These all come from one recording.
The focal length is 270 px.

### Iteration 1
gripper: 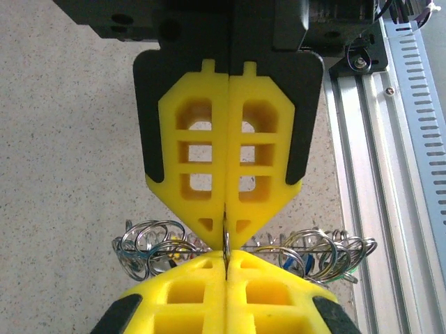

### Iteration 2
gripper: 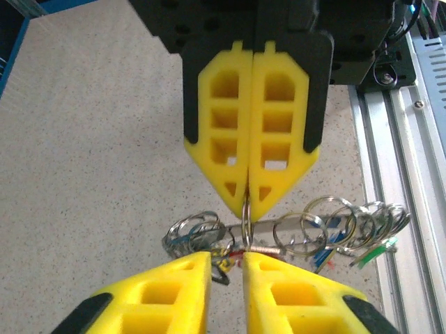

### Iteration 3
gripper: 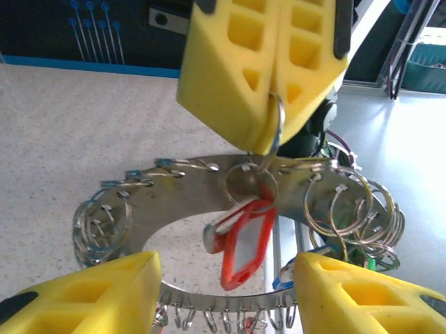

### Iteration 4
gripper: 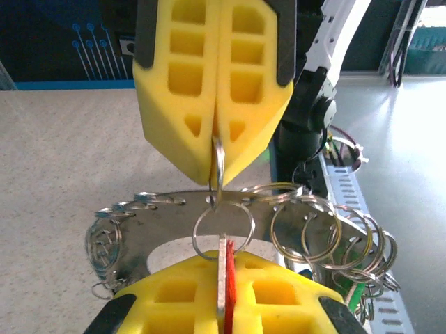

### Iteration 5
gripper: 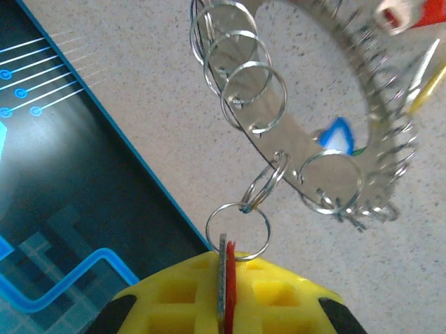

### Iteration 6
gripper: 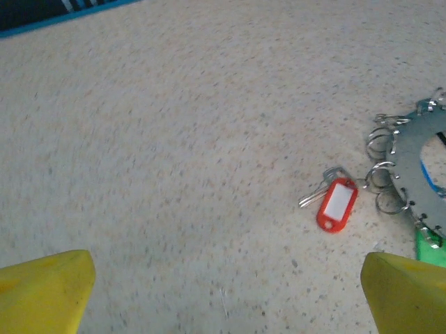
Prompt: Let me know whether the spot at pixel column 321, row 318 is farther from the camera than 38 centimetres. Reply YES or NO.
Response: NO

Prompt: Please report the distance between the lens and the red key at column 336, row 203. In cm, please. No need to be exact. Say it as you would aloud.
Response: Twenty-two centimetres

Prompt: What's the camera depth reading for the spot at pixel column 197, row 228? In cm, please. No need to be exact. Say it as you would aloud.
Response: Twenty-two centimetres

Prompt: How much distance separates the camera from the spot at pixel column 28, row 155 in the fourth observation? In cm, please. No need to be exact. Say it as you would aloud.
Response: Fifty centimetres

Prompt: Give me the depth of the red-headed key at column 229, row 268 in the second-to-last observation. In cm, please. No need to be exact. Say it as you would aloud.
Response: Seven centimetres

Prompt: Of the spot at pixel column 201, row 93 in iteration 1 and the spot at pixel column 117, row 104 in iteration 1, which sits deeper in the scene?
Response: The spot at pixel column 117, row 104 in iteration 1

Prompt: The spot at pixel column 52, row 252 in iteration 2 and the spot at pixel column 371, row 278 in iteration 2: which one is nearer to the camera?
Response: The spot at pixel column 371, row 278 in iteration 2

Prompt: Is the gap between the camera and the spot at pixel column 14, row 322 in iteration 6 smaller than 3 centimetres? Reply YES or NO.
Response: NO

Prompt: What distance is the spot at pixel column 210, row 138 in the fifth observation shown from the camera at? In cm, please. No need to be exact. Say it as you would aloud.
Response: Thirty-seven centimetres

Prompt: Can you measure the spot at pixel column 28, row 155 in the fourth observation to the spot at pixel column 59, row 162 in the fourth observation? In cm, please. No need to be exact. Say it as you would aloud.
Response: Eight centimetres

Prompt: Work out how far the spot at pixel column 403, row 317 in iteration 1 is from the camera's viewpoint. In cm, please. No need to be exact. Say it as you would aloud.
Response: Twenty-seven centimetres

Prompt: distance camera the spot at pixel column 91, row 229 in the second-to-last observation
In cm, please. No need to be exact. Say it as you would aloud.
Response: Forty-nine centimetres

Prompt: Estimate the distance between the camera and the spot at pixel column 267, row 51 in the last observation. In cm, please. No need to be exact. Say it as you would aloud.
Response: Thirty-two centimetres

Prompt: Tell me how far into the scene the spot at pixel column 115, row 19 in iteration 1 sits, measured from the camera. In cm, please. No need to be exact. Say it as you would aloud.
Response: Eight centimetres

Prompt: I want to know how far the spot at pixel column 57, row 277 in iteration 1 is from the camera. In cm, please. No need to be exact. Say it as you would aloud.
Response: Thirty-three centimetres

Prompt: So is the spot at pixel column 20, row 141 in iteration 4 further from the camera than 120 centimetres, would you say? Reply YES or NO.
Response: NO

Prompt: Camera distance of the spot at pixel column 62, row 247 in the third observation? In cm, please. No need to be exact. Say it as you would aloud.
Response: Thirty-two centimetres

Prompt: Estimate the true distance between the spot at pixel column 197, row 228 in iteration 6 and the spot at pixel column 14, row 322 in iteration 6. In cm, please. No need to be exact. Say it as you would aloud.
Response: Sixteen centimetres

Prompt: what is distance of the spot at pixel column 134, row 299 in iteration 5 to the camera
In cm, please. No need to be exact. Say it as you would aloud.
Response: Six centimetres

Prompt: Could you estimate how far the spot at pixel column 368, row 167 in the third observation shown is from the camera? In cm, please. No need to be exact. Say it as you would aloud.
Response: Forty-five centimetres

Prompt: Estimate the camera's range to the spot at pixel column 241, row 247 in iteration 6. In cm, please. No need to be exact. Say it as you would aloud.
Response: Twenty-one centimetres

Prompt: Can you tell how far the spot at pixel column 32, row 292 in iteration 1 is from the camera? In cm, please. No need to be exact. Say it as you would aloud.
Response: Thirty-three centimetres

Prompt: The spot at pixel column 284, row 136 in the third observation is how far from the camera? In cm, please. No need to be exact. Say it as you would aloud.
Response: Eight centimetres

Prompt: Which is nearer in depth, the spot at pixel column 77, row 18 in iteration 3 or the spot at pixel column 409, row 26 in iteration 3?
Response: The spot at pixel column 409, row 26 in iteration 3

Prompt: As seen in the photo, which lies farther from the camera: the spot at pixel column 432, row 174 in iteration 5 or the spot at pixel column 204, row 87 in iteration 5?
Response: The spot at pixel column 204, row 87 in iteration 5

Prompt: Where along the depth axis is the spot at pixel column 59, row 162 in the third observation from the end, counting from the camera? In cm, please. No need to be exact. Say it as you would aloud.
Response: Forty-eight centimetres

